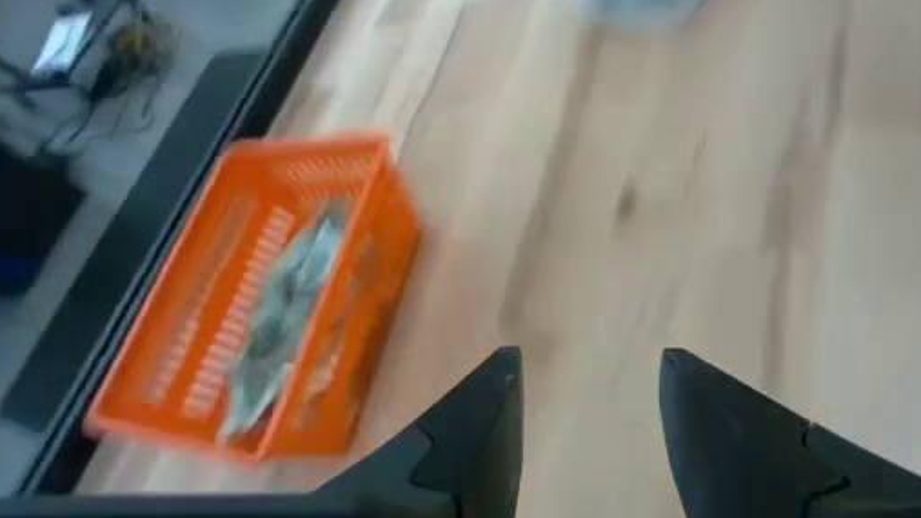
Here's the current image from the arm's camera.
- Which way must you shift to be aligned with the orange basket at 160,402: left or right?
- left
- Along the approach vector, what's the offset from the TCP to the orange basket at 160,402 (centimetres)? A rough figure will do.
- 14 centimetres
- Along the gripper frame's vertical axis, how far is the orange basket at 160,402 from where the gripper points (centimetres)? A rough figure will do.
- 10 centimetres down
